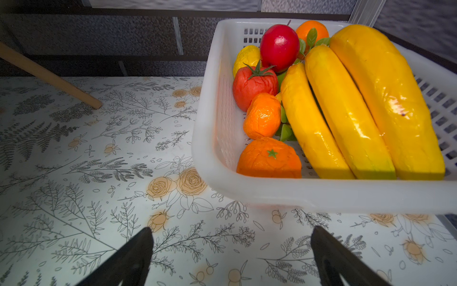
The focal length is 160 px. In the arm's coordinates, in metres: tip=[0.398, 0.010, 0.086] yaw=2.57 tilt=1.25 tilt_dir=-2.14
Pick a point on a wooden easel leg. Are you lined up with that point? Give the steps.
Wooden easel leg: pixel (49, 77)
Spot straight below the gripper: (230, 264)
Error right in the image ≈ -0.266 m
Error up in the image ≈ 0.192 m
Image right, in the arm's axes = (cos(yaw), sin(yaw)) = (cos(2.57), sin(2.57)) = (-0.841, 0.541)
Image up, in the arm's axes = (-sin(yaw), cos(yaw)) = (-0.541, -0.841)
Move = error right × image right + error up × image up = -0.266 × (-0.841, 0.541) + 0.192 × (-0.541, -0.841) = (0.120, -0.305) m
Target = tip + move = (0.398, 0.010) + (0.120, -0.305) = (0.518, -0.295) m
Length of the move = √(0.120² + (-0.305)²) = 0.328 m
Lined up (within 0.02 m)? 0.328 ≥ 0.02, so no
